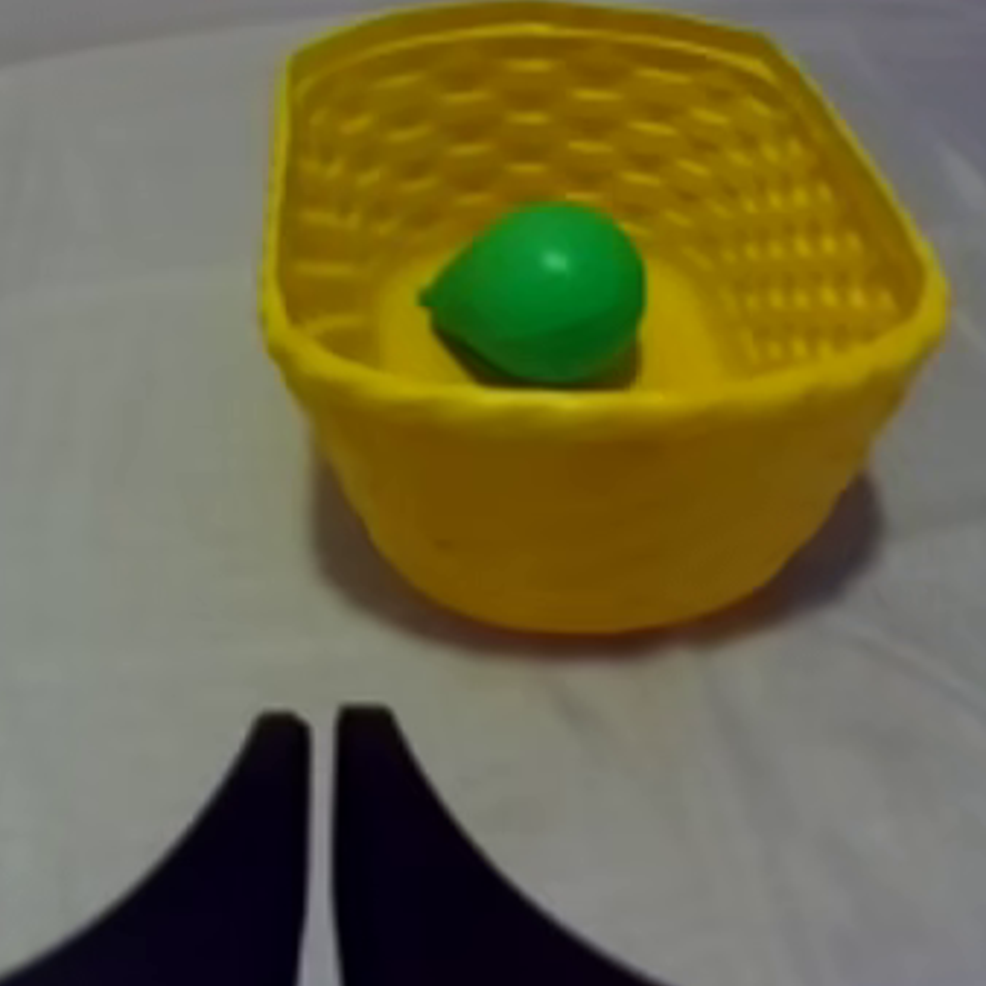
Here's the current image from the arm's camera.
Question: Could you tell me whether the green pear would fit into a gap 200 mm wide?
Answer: Yes.

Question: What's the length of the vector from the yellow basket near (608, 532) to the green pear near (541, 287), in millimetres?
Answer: 118 mm.

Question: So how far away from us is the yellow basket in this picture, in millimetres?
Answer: 271 mm.

